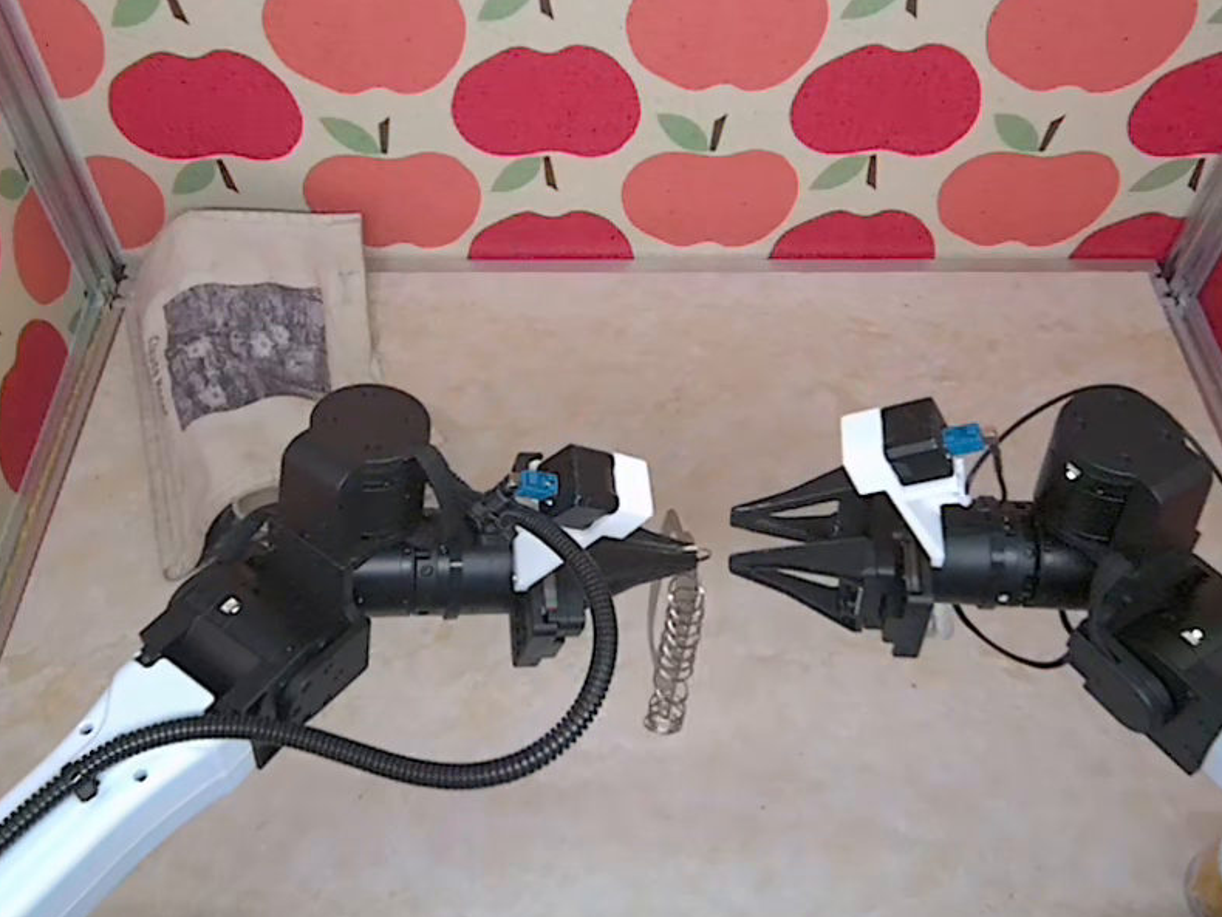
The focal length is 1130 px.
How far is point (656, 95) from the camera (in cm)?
112.9
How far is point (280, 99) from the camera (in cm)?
113.2
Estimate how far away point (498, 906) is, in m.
0.828
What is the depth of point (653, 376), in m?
1.159
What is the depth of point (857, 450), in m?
0.540
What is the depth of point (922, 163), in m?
1.180
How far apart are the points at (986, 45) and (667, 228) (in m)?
0.369
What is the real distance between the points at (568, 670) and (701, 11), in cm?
60.7
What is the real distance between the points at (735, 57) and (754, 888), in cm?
72.8
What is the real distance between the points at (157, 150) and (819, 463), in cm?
74.8
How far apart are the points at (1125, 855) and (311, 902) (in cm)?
60.3
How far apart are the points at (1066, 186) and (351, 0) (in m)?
0.758
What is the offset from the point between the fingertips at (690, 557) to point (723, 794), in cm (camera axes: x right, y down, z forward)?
4.9, 22.4, 24.7
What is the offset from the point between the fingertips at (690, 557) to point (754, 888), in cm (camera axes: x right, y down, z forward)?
6.5, 27.4, 19.5
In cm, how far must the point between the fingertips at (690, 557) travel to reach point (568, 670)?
34.4
